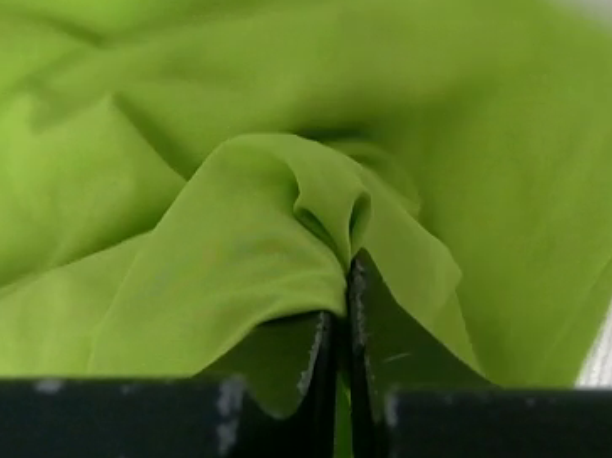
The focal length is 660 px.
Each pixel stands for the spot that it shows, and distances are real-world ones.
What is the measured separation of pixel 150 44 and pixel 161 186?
0.05 m

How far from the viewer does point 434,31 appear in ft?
0.74

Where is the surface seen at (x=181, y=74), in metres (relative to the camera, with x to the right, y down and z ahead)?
(-0.044, -0.054, 0.223)

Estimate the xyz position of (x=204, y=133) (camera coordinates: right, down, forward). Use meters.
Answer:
(-0.034, -0.033, 0.216)

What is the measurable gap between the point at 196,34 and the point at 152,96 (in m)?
0.03

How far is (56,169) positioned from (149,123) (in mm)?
36

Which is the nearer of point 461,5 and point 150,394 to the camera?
point 150,394

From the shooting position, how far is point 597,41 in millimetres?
233

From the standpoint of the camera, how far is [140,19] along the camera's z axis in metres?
0.23

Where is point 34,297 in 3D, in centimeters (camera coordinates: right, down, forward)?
(-8.8, 2.2, 21.1)

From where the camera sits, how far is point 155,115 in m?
0.22

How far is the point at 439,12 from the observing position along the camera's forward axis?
0.746 ft

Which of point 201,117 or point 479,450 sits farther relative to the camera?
point 201,117

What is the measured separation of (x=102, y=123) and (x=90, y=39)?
0.04 metres

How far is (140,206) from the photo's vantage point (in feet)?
0.71

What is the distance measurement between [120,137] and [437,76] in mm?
113

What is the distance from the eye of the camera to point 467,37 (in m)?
0.23

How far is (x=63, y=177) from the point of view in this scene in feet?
0.73

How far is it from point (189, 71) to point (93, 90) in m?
0.03

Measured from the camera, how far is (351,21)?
0.22 m
